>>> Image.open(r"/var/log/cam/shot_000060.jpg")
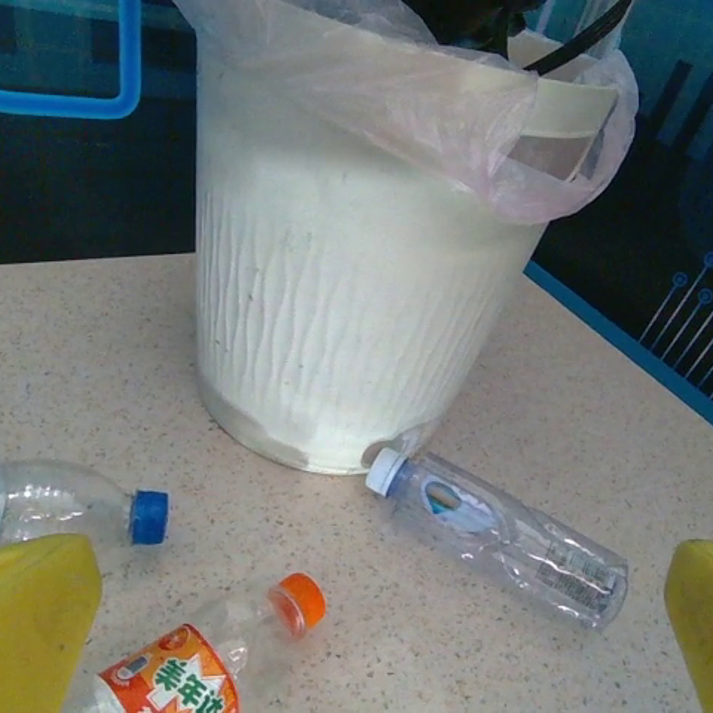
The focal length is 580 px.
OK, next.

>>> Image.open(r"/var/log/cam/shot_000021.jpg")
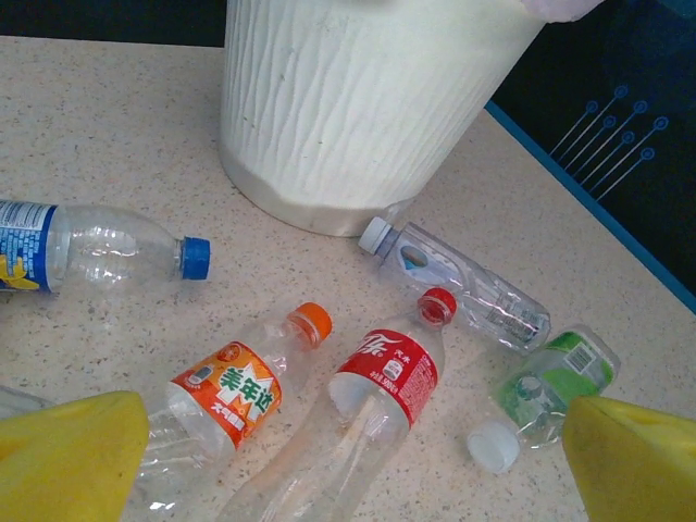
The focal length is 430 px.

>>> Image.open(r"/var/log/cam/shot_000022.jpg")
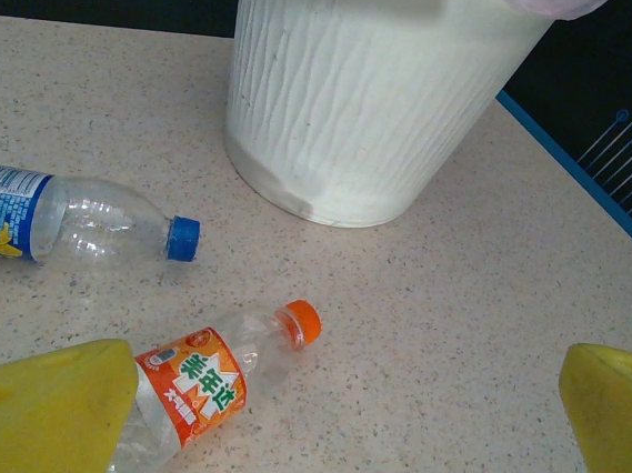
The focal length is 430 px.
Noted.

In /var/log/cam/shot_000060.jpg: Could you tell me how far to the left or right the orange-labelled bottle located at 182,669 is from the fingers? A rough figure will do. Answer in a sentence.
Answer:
I need to move sideways to line up with the orange-labelled bottle located at 182,669, and the move is 3 in to the left.
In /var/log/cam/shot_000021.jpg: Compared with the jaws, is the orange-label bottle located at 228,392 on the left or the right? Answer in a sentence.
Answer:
In the photo, the orange-label bottle located at 228,392 is found to the left of the gripper.
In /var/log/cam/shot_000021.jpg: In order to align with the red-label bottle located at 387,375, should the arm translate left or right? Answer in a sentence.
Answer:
With the gripper as reference, the red-label bottle located at 387,375 sits to the right.
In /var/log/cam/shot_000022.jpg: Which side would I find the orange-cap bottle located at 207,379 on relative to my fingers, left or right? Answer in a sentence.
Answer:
Horizontally, the orange-cap bottle located at 207,379 is offset from the gripper to the left.
